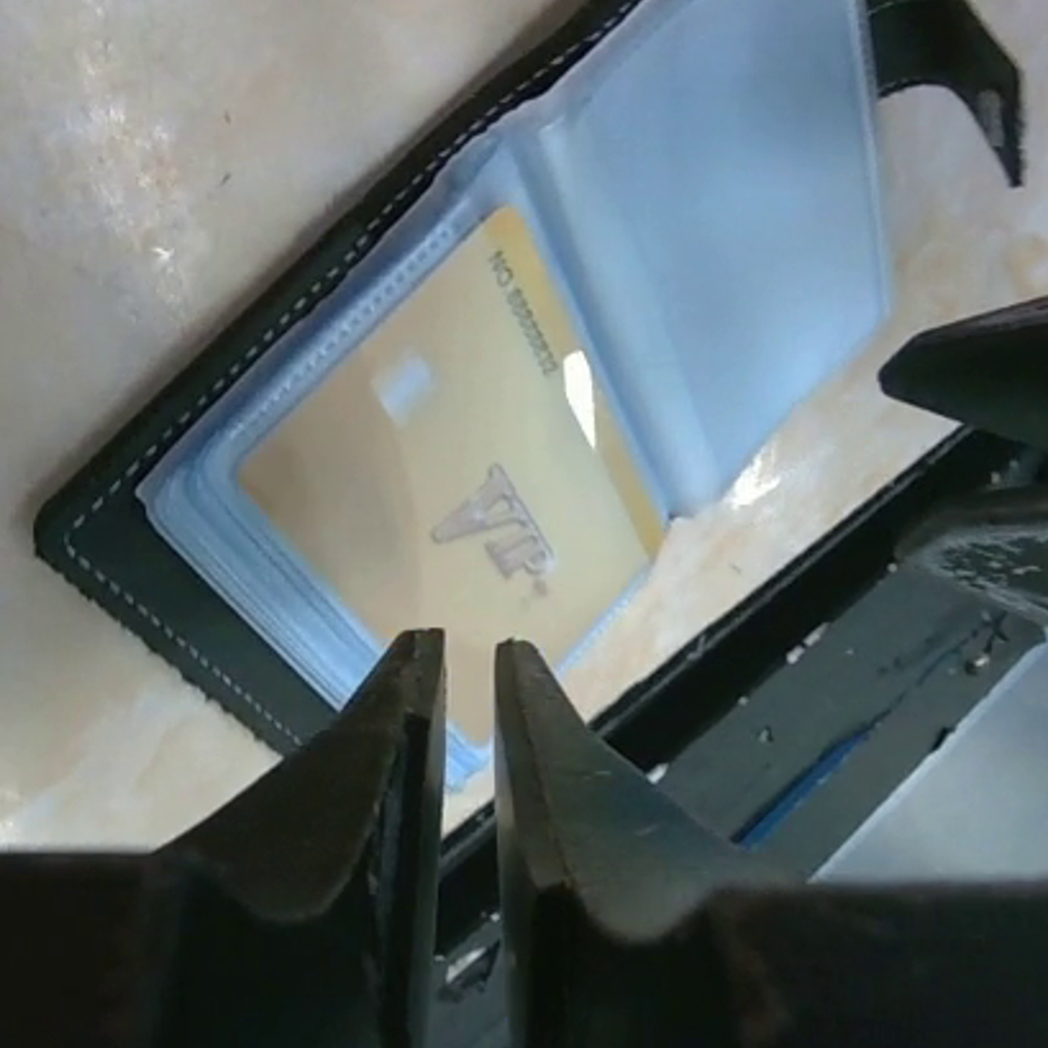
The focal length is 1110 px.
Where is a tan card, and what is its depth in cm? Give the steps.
Location: (447, 485)
Edge pixels: (353, 611), (590, 374)
Size in the image = sqrt((590 - 353)**2 + (611 - 374)**2) = 335 px
Actual size ~ 5.3 cm
Distance from the camera = focal length * actual size / size in the image = 1110 * 5.3 / 335 = 17.6 cm
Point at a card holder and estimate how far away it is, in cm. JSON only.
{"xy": [613, 172], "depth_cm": 16.3}
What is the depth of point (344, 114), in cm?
14.1
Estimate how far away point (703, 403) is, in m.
0.206
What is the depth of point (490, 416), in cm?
16.6
